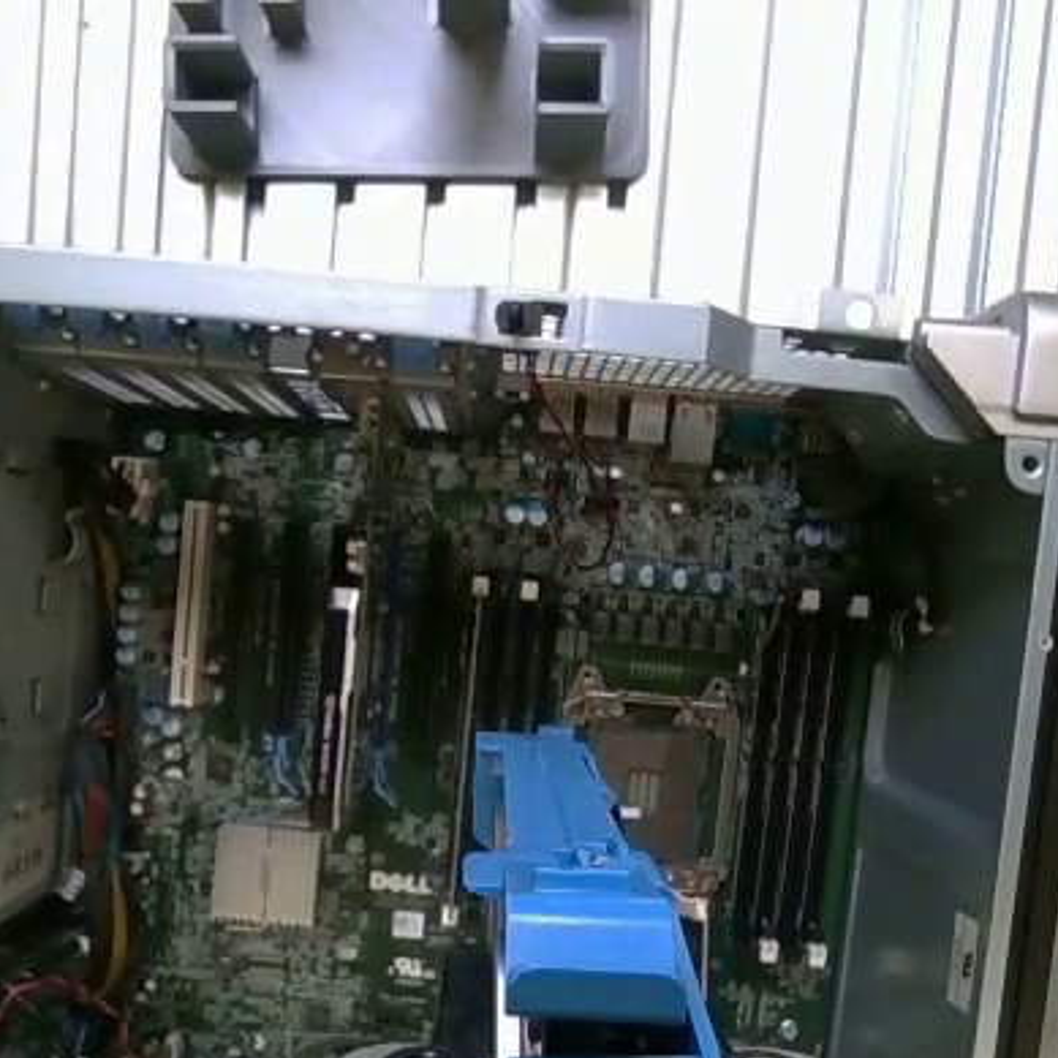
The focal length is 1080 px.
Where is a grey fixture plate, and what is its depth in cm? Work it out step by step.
Position in the image: (387, 96)
Endpoints: (167, 91), (645, 91)
Apparent span = 645 - 167 = 478 px
True span ≈ 20.1 cm
Depth = focal length × true span / apparent span = 1080 × 20.1 / 478 = 45.4 cm
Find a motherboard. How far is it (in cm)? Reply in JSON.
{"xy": [363, 591], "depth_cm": 39.7}
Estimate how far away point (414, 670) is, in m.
0.462
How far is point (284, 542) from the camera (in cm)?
45.9
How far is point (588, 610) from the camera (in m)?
0.459
